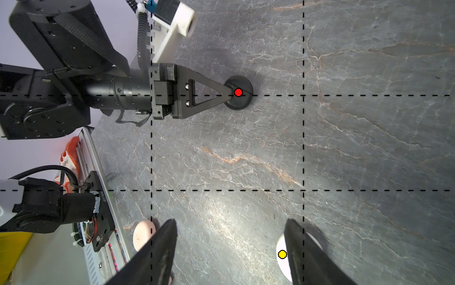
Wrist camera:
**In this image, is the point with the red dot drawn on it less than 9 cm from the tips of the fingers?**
No

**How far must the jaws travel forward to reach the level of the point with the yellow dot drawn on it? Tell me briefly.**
Looks like 4.0 cm.

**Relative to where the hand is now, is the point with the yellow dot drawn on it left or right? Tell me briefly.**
Right, as far as I can tell.

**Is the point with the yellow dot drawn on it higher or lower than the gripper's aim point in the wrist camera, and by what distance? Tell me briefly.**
9.9 cm down in the wrist view.

